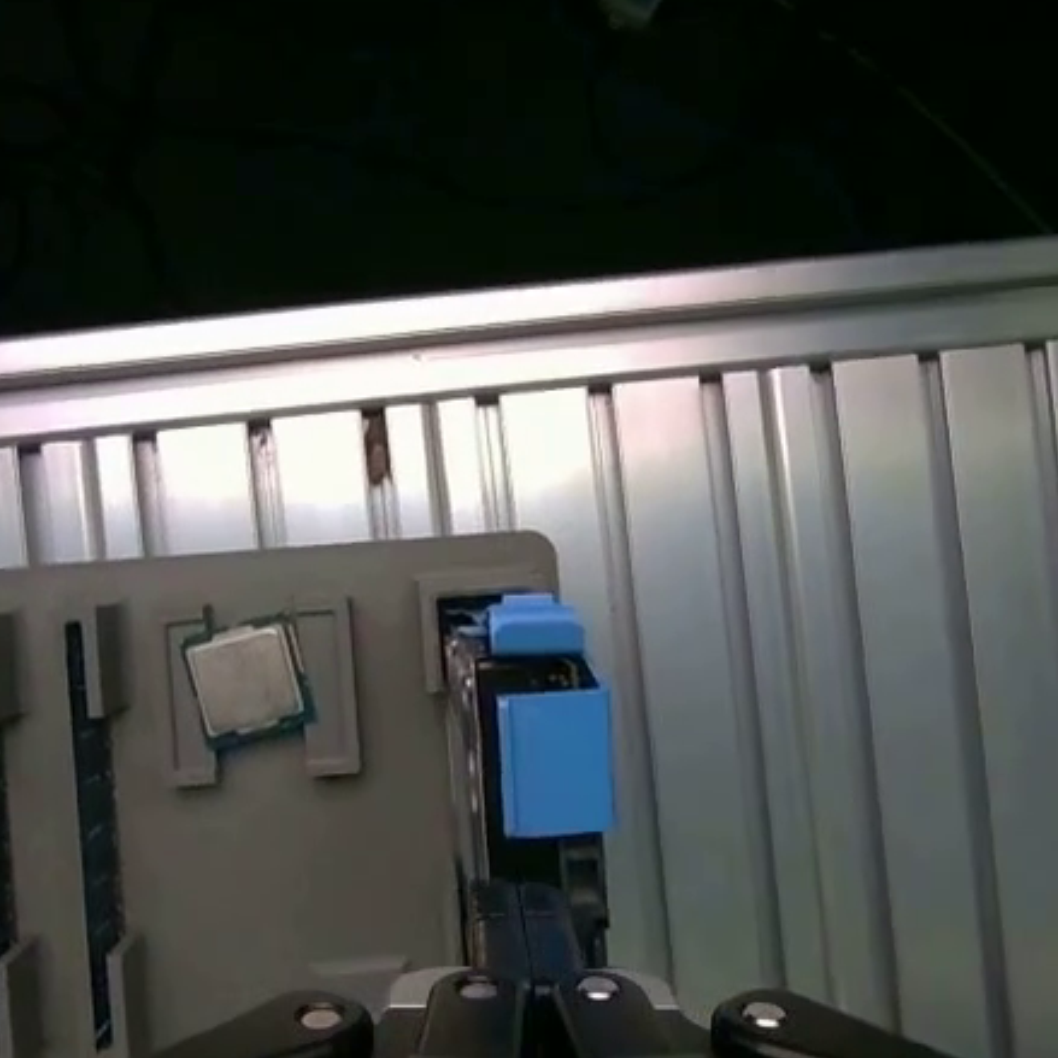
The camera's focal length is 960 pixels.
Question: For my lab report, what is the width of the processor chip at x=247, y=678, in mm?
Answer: 34 mm.

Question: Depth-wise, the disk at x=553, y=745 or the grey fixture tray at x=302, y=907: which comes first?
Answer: The disk.

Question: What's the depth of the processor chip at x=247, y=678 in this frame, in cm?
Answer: 31.0 cm.

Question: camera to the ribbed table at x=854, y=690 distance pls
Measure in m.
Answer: 0.336 m.

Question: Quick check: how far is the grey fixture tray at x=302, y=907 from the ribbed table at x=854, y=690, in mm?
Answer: 206 mm.

